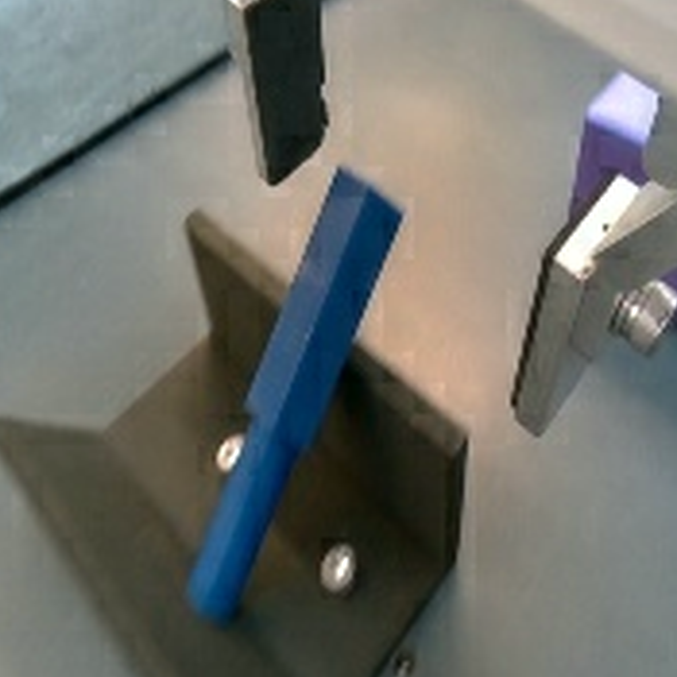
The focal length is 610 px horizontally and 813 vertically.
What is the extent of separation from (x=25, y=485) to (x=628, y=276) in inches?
6.46

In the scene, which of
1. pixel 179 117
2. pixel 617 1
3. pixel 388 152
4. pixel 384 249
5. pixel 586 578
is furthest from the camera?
pixel 179 117

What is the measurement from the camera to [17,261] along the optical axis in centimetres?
29.7

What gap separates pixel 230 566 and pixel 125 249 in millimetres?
166

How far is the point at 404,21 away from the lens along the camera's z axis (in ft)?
1.316

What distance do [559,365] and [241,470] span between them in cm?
8.9

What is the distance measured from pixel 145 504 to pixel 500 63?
28.2cm

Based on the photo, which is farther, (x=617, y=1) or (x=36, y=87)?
(x=36, y=87)

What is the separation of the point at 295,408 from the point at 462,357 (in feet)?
0.322

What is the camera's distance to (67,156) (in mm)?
337

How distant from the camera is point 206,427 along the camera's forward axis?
0.221m

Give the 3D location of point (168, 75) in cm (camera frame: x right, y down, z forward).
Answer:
(-9.9, -11.5, 36.6)

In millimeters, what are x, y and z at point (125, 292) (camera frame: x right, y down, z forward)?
(-95, -15, 277)

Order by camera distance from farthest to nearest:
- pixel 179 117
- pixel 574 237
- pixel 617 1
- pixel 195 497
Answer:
pixel 179 117 → pixel 195 497 → pixel 574 237 → pixel 617 1

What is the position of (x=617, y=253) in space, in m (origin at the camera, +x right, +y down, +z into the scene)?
(0.048, -0.011, 0.101)

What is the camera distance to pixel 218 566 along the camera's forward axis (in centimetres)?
16.7

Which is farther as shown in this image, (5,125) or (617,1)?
(5,125)

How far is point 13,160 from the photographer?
0.321m

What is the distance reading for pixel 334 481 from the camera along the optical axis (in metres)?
0.203

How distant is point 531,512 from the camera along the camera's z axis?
0.197 meters

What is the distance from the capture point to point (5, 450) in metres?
0.185

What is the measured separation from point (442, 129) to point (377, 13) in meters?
0.117

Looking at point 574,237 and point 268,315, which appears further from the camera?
point 268,315
